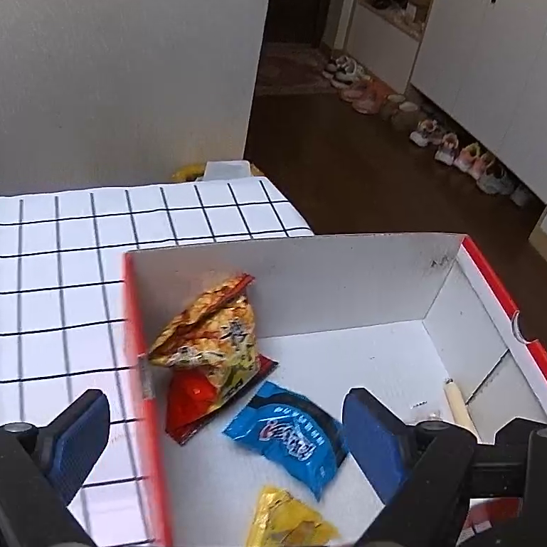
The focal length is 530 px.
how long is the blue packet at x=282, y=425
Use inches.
2.8 in

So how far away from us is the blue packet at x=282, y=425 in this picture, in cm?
31.7 cm

